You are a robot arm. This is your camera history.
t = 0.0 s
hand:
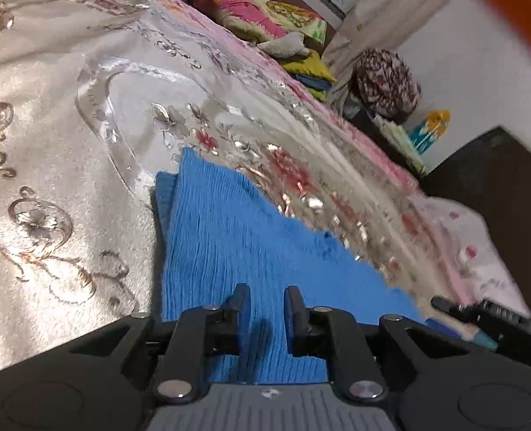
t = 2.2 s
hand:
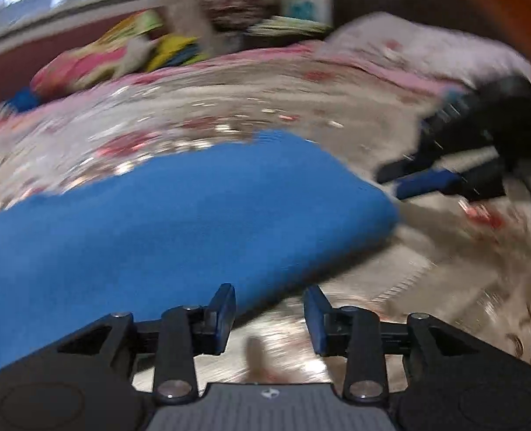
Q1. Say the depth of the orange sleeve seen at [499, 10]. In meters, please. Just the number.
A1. 0.708

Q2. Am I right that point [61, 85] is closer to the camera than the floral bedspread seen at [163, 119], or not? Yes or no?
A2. no

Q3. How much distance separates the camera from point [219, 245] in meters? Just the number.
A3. 0.214

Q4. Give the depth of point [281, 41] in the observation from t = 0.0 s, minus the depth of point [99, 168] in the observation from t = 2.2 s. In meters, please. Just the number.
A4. 1.076

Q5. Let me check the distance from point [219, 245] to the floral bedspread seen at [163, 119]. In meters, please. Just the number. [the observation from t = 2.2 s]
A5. 0.421

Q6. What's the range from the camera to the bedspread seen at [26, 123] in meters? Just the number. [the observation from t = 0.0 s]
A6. 0.176

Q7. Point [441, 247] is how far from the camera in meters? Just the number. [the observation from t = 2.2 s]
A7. 0.238

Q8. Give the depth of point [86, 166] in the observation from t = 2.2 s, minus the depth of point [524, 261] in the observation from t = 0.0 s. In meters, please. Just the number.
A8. -0.580

